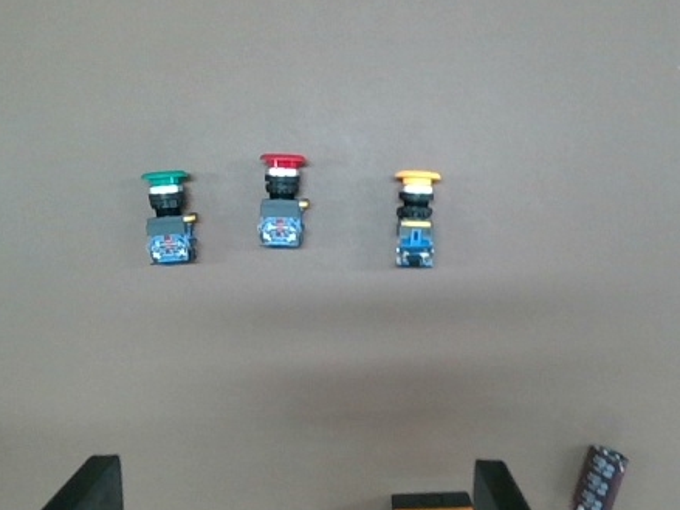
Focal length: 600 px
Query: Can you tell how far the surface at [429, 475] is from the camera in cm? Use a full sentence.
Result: The depth at the surface at [429, 475] is 54.0 cm.
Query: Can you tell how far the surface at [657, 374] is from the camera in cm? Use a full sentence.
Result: The depth at the surface at [657, 374] is 52.5 cm.
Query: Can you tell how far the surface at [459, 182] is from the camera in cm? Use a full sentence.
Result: The depth at the surface at [459, 182] is 52.1 cm.
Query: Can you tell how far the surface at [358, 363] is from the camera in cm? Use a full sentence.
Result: The depth at the surface at [358, 363] is 53.5 cm.
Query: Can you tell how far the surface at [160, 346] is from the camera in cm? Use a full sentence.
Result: The depth at the surface at [160, 346] is 54.2 cm.
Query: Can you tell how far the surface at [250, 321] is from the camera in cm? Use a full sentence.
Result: The depth at the surface at [250, 321] is 53.7 cm.
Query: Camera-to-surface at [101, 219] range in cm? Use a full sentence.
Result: The surface at [101, 219] has a depth from the camera of 53.6 cm.
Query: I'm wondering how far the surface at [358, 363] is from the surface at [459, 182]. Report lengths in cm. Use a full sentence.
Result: The surface at [358, 363] lies at a distance from the surface at [459, 182] of about 18.3 cm.
